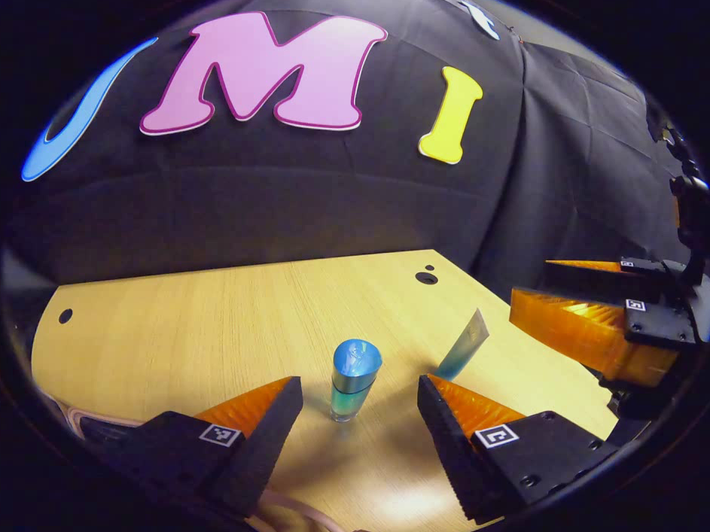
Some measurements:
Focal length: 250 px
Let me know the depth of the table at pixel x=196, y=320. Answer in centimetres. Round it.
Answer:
approximately 33 cm
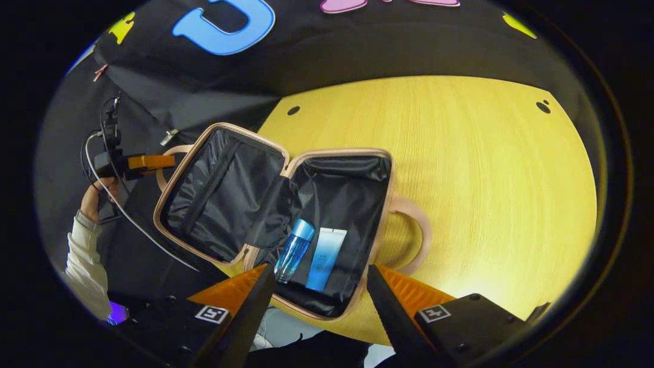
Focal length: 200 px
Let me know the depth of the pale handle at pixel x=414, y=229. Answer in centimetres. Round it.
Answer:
approximately 32 cm
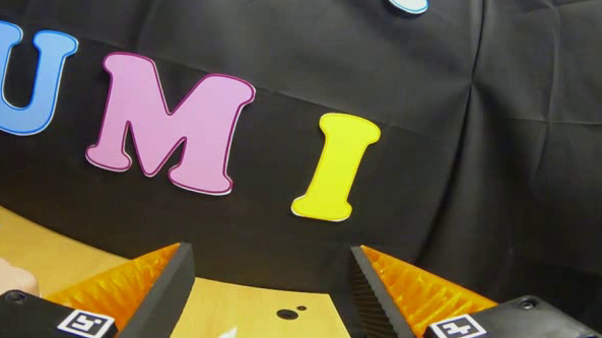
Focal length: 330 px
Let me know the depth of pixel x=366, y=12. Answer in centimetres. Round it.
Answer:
approximately 72 cm
